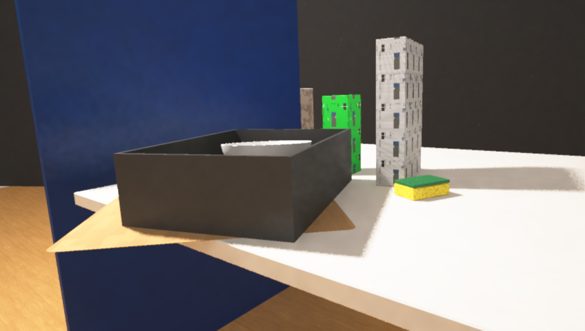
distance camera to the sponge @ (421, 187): 0.710m
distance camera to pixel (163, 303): 1.264m
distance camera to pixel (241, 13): 1.409m
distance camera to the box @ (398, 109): 0.784m
